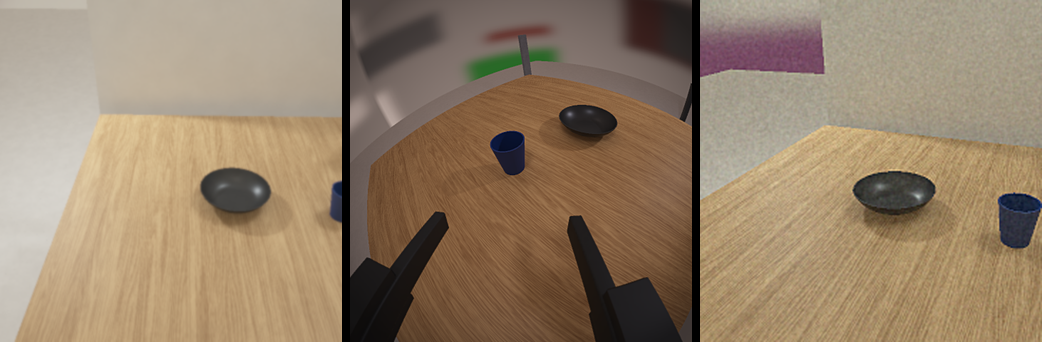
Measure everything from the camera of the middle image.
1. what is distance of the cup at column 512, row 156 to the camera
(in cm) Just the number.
31.6
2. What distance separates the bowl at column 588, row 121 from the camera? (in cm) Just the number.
47.3
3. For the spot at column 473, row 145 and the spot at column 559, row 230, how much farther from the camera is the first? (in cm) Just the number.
21.7
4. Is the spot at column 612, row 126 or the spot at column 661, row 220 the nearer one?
spot at column 661, row 220
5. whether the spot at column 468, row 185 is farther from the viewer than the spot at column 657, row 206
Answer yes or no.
yes
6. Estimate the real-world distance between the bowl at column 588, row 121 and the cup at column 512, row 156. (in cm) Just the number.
31.6
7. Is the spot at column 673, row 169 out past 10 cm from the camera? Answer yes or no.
yes
